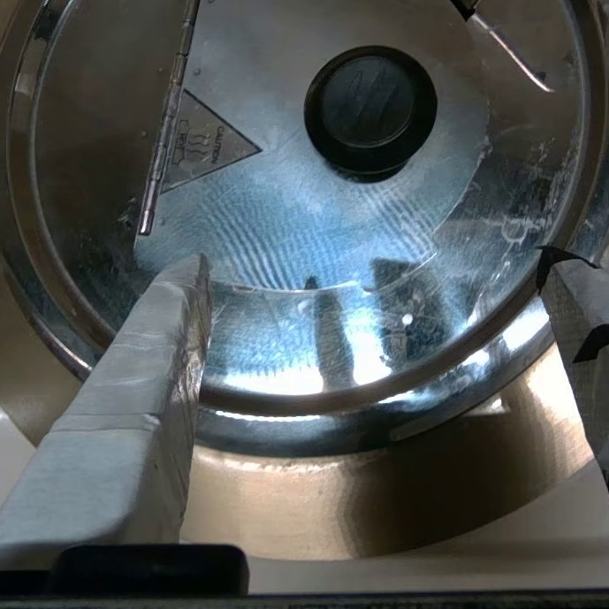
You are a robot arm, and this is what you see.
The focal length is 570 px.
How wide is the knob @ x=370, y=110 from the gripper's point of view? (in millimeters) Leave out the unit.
42

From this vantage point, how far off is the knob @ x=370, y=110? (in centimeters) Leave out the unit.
18.7

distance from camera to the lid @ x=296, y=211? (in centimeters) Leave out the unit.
20.3

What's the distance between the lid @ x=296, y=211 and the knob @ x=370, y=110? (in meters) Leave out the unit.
0.043

